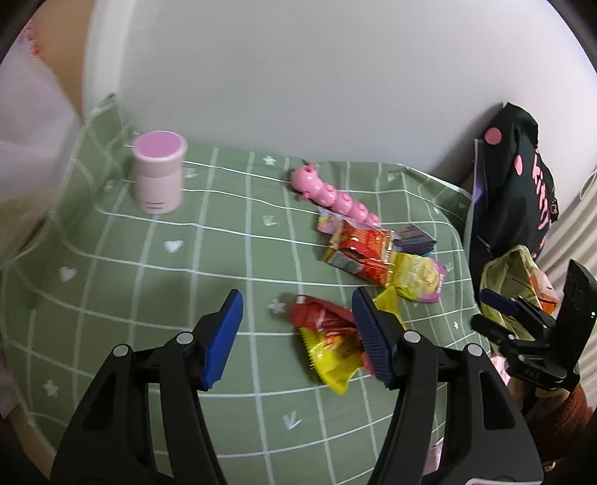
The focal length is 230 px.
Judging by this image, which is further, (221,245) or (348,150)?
(348,150)

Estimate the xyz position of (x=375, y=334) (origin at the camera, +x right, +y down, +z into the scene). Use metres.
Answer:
(0.032, 0.037, 0.081)

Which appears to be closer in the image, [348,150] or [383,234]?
[383,234]

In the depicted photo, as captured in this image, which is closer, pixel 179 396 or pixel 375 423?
pixel 179 396

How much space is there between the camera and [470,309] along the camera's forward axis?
0.290 m

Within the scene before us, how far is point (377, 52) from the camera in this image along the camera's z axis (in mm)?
192

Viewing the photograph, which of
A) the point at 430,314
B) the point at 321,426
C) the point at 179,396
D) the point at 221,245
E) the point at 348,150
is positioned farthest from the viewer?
the point at 348,150

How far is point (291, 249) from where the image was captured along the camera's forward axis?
0.778 ft

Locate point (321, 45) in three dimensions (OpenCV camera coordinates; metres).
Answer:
(0.029, -0.213, 0.184)

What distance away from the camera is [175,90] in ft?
0.645

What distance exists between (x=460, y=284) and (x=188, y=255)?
1.256ft

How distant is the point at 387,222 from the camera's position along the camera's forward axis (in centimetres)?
31.7

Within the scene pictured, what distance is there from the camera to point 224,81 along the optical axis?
0.205m

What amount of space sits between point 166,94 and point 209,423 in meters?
0.321

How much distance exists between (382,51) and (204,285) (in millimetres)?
317

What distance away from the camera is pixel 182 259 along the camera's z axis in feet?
0.593

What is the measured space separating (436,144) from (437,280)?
22.8 cm

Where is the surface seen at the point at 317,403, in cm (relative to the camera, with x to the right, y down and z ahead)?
(1.8, 13.4, 15.1)

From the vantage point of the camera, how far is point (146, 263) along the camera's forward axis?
0.535 ft

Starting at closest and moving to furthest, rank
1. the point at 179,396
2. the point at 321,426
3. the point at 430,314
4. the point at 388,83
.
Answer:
the point at 179,396, the point at 321,426, the point at 388,83, the point at 430,314

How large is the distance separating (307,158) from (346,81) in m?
0.124

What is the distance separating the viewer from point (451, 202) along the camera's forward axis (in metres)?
0.352

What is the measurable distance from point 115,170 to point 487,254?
609 millimetres
